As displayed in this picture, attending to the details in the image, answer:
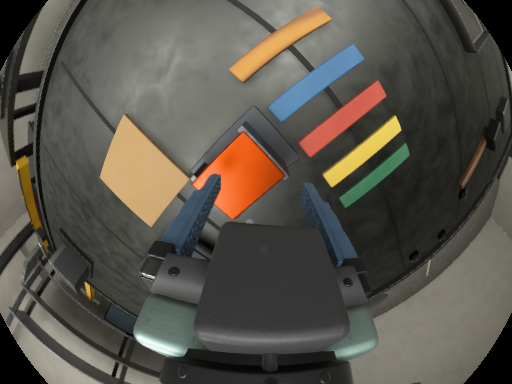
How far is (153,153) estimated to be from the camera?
0.831 ft

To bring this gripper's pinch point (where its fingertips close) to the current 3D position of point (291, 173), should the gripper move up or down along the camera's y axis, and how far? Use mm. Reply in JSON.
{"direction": "up", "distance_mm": 24}

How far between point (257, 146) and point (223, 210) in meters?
0.090

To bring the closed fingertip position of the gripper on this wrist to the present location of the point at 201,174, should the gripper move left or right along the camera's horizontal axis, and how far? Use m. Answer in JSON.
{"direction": "left", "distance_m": 0.069}

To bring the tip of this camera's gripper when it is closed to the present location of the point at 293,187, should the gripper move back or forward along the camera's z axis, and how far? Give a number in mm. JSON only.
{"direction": "forward", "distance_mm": 119}

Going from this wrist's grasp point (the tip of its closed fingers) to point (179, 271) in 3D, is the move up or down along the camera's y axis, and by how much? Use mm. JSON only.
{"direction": "down", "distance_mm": 36}

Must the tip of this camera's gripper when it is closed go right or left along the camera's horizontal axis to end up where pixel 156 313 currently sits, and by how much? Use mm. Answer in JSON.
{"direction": "left", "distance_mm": 36}

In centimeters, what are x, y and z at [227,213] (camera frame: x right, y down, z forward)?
(-3.6, 2.7, 21.3)

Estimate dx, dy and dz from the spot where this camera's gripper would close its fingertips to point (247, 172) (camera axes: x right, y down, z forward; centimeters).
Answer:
(-1.5, -1.6, 2.3)

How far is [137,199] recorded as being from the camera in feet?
0.992

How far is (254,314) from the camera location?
1.01 inches

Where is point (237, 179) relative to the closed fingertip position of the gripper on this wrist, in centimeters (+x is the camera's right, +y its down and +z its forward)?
(-2.7, -0.8, 2.6)

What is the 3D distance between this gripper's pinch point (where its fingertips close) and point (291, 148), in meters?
0.095

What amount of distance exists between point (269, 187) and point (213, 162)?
2.79 inches

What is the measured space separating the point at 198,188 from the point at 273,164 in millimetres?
93

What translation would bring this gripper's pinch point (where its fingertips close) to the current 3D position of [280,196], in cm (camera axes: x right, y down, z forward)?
(3.8, 1.4, 12.9)

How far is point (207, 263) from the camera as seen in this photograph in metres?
0.060

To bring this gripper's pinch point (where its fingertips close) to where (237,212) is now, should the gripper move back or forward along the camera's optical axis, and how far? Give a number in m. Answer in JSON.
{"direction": "forward", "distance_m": 0.045}

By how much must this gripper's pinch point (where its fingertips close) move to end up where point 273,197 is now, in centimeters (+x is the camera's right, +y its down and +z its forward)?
(2.5, 1.6, 13.0)

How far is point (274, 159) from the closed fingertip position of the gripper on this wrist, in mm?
40
